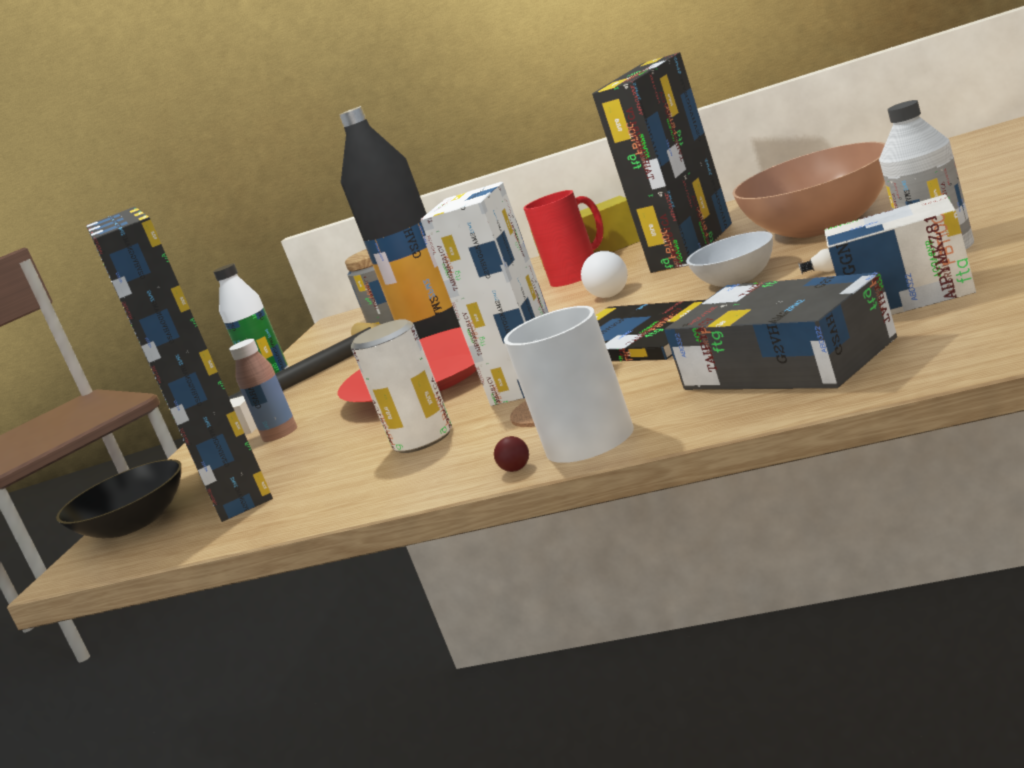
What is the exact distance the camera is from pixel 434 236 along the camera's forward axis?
4.286 feet

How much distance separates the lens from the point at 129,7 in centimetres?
399.4

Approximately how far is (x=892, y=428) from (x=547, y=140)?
311.9 cm

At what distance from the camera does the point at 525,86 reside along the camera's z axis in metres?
3.989

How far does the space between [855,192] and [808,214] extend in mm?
57

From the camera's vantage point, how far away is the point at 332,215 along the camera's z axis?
4163mm

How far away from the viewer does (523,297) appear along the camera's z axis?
1.331 meters

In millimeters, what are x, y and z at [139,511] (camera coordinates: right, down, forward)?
(-385, 132, 1351)

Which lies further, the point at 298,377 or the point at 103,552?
the point at 298,377

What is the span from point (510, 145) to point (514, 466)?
9.884 feet

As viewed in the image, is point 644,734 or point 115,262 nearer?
point 115,262

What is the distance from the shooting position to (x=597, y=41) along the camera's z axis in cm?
393.0

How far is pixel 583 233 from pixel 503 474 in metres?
0.639

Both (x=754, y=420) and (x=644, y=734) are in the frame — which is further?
(x=644, y=734)

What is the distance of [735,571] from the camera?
209.1 centimetres

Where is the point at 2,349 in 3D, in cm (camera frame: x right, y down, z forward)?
(-171.4, -11.6, 439.4)

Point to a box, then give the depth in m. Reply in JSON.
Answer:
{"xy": [663, 161], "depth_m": 1.588}

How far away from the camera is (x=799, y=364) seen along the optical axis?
1103 mm

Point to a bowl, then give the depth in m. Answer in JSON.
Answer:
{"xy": [736, 266], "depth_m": 1.433}
